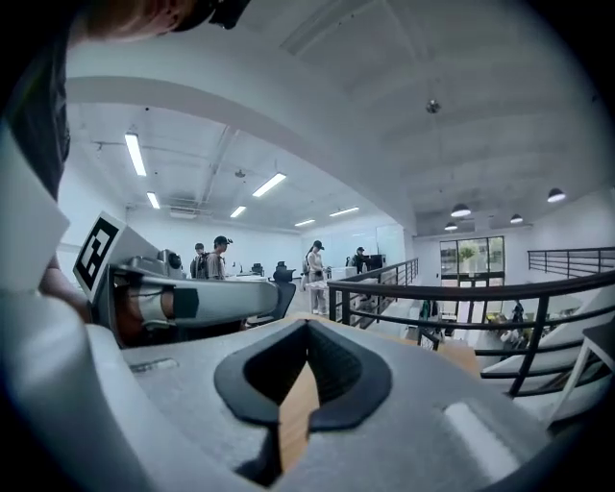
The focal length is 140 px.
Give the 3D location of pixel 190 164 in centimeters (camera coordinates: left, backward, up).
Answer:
(267.6, -248.4, 185.0)

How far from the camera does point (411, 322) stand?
0.78 metres

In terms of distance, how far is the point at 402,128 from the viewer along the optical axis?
2.08 meters

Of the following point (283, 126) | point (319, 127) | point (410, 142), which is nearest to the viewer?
point (283, 126)

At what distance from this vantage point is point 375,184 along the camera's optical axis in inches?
79.92

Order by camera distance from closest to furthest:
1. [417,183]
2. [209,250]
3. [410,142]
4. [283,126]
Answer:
[283,126] → [410,142] → [417,183] → [209,250]

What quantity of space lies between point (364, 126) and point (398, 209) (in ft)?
6.55

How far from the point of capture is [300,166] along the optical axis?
11.319 feet

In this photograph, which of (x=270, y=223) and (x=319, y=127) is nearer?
(x=319, y=127)

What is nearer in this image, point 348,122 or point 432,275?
point 348,122

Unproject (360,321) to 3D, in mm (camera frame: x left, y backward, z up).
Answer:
(-694, -1751, -1006)

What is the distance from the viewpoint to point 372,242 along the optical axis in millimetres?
5241

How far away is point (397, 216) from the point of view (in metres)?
3.29

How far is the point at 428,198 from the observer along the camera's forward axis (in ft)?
15.21

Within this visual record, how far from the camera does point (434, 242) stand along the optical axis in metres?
5.27

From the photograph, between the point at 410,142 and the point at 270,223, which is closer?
the point at 410,142

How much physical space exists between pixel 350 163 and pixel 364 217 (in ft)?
14.47

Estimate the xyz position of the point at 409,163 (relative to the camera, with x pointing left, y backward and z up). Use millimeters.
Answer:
(-2684, -3087, 2196)

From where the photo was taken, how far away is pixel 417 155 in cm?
271.9

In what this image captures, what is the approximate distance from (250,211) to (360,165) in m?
4.82

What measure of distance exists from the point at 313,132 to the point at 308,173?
9.488 feet

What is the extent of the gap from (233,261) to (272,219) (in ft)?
7.37

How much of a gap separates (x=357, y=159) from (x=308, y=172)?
235.6 cm
